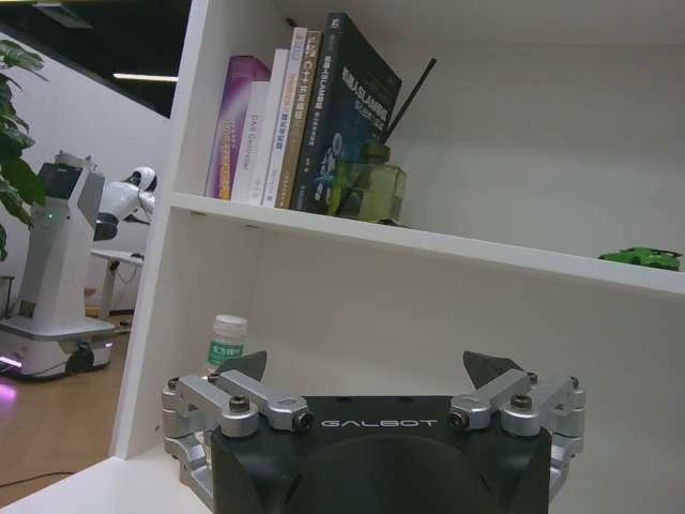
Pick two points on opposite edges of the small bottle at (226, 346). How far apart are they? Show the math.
True size ≈ 3.9 cm
Edge pixels: (211, 343), (242, 351)
Size in pixels = √((242 − 211)² + (351 − 343)²) = 32 px
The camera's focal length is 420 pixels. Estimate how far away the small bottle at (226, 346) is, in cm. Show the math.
Depth = focal length × true size ÷ size in pixels = 420 × 3.9 ÷ 32 = 51.2 cm
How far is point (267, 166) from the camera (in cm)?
54.2
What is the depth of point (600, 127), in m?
0.588
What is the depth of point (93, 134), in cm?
375.9
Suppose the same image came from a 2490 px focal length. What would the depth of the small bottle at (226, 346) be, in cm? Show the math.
Depth = focal length × true size ÷ size in pixels = 2490 × 3.9 ÷ 32 = 303.5 cm
